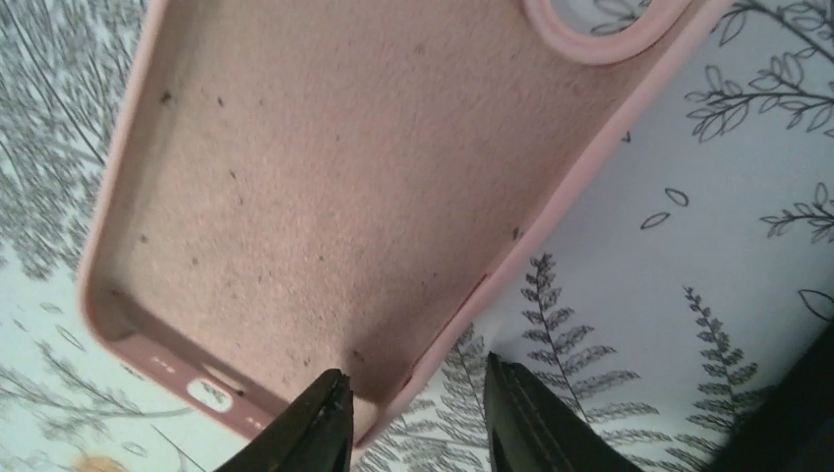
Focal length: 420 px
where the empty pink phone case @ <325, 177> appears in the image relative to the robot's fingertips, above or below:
Above.
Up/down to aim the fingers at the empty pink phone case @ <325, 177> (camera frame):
Up.
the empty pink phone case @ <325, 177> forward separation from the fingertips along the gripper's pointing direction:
1.0 centimeters.
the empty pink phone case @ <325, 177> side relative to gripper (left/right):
Left.
